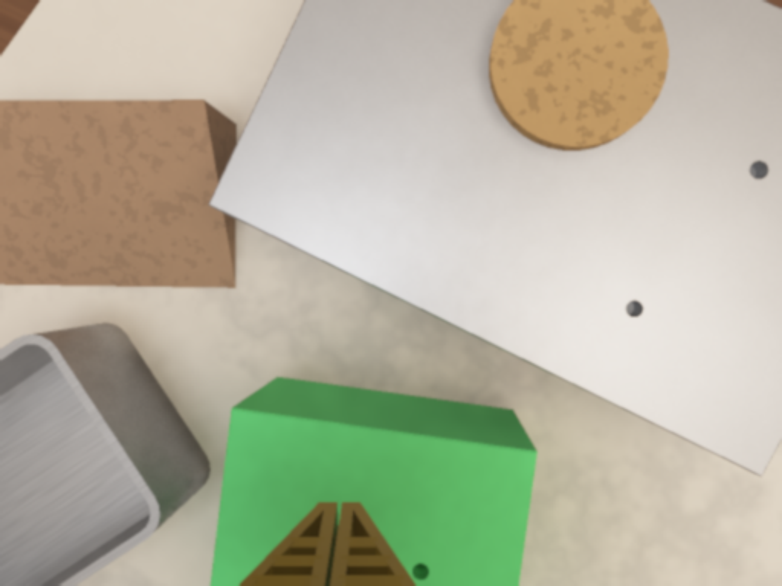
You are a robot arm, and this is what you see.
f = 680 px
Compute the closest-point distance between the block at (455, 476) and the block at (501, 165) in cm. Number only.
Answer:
1.8
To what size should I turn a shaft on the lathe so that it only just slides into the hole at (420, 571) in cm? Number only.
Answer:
0.4
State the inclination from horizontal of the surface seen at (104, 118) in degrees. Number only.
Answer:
31
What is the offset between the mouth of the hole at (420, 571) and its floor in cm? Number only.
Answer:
0.7
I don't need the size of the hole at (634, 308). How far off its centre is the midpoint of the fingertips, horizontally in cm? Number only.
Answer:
7.4
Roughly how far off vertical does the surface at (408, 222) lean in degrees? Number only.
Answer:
90
